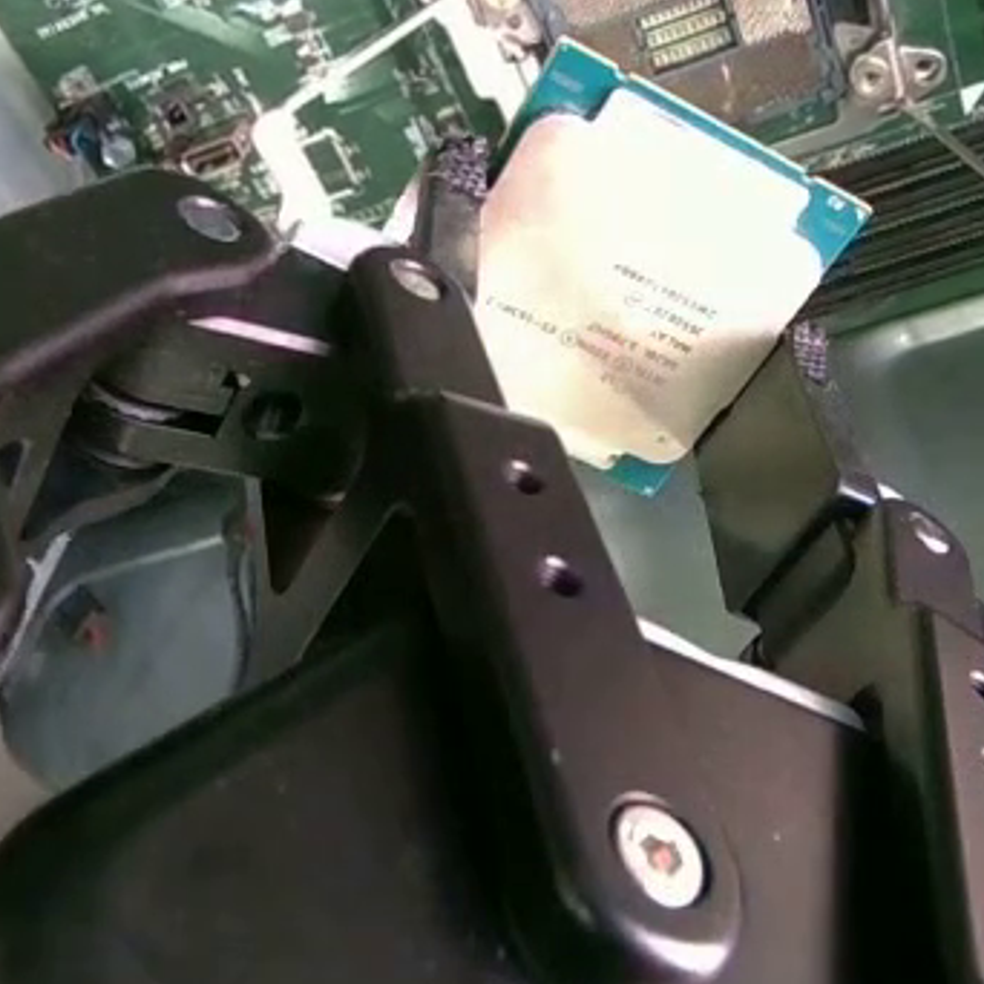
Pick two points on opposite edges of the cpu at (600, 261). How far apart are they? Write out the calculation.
Physical span ≈ 4.3 cm
Edges: (486, 196), (763, 354)
Apparent span = √((763 − 486)² + (354 − 196)²) = 319 px
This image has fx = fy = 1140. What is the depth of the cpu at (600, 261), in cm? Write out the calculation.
Depth = focal length × physical span / apparent span = 1140 × 4.3 / 319 = 15.4 cm
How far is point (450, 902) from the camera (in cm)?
6.2
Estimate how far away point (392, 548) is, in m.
0.090
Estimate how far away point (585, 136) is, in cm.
13.6
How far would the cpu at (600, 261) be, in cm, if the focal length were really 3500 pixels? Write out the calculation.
Depth = focal length × physical span / apparent span = 3500 × 4.3 / 319 = 47.2 cm
